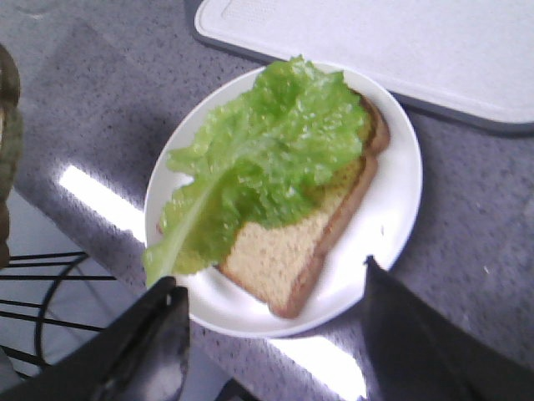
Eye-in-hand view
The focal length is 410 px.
### Across the image, toward the lettuce, which way does the plate seen at (x=379, y=229) need to go? Left or right? Answer in JSON.
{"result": "left"}

### Where is the bread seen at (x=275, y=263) relative to the plate seen at (x=379, y=229) in the image, left or right? Answer in JSON.
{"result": "left"}

### Determine whether the lettuce is down or up from the plate seen at (x=379, y=229) in the image. Answer in JSON.
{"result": "up"}

### To put the lettuce at the bread, which way in the frame must it move? Answer with up or down. Answer in JSON.
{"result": "down"}

